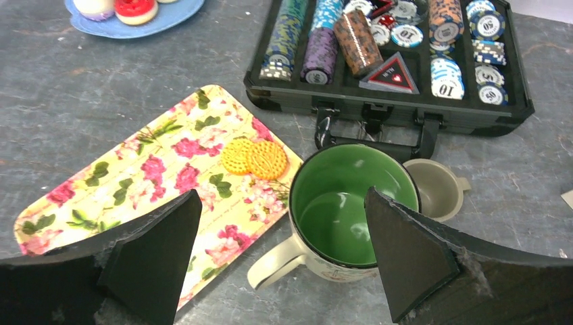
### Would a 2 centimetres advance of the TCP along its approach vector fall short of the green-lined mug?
yes

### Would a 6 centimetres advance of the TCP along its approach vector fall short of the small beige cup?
yes

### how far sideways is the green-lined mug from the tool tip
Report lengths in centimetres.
4.9 centimetres to the right, approximately.

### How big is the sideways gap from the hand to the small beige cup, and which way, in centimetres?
For the small beige cup: 16.5 centimetres to the right.

